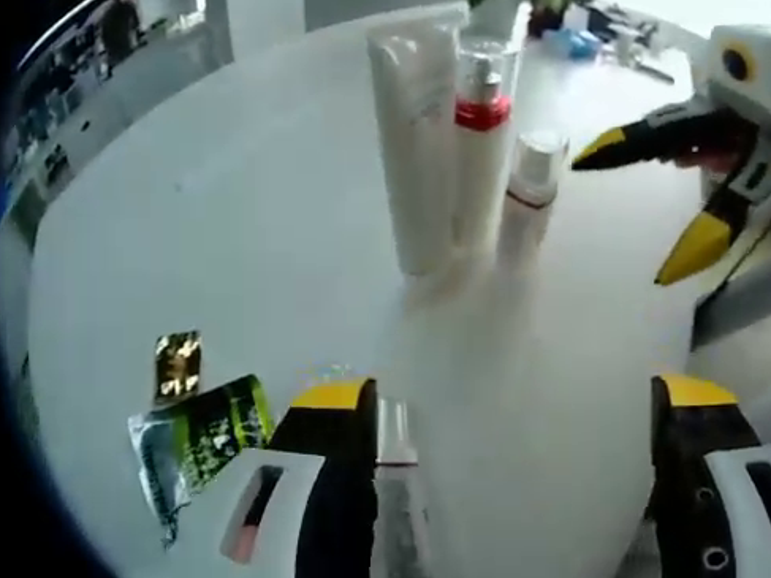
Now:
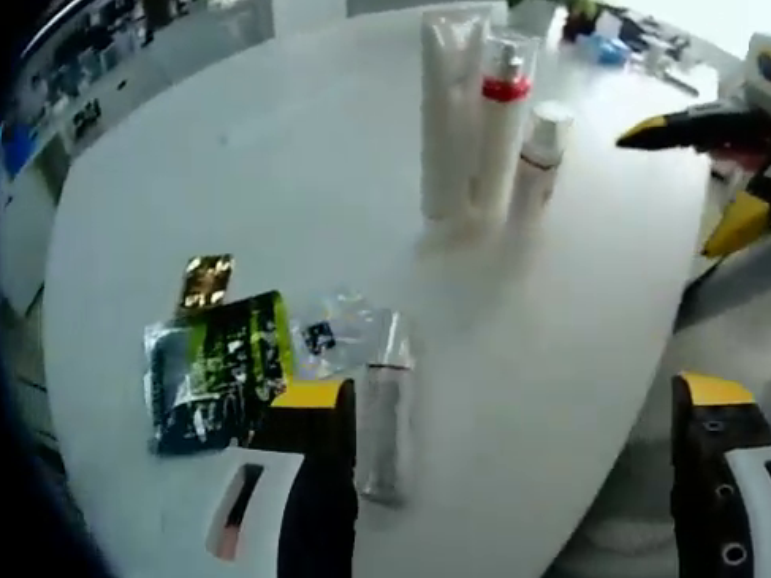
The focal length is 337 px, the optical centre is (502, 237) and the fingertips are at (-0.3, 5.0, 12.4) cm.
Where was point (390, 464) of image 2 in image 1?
[411, 564]
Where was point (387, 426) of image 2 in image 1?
[402, 529]
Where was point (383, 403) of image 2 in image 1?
[395, 504]
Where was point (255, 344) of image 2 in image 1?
[241, 438]
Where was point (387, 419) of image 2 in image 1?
[401, 521]
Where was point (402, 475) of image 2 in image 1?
[425, 570]
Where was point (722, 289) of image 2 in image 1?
[738, 304]
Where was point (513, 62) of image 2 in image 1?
[490, 80]
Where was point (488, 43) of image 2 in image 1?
[460, 58]
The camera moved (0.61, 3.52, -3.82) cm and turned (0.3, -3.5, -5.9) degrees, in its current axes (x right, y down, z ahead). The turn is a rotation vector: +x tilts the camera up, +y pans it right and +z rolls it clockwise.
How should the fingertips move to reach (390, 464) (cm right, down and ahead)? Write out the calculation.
Same point in image 1: (411, 564)
Lens distortion: too large to triangulate
Depth ≈ 14.0 cm
Right of the camera ≈ -5.9 cm
Down from the camera ≈ 12.0 cm
Offset = (right, down, depth) - fingertips = (-5.9, 12.0, 14.0) - (-0.3, 5.0, 12.4) = (-5.6, 7.0, 1.6) cm
Between the fingers? no
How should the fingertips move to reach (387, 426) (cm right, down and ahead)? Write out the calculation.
Same point in image 1: (402, 529)
Lens distortion: too large to triangulate
Depth ≈ 15.4 cm
Right of the camera ≈ -6.3 cm
Down from the camera ≈ 10.3 cm
Offset = (right, down, depth) - fingertips = (-6.3, 10.3, 15.4) - (-0.3, 5.0, 12.4) = (-6.0, 5.3, 3.0) cm
Between the fingers? no
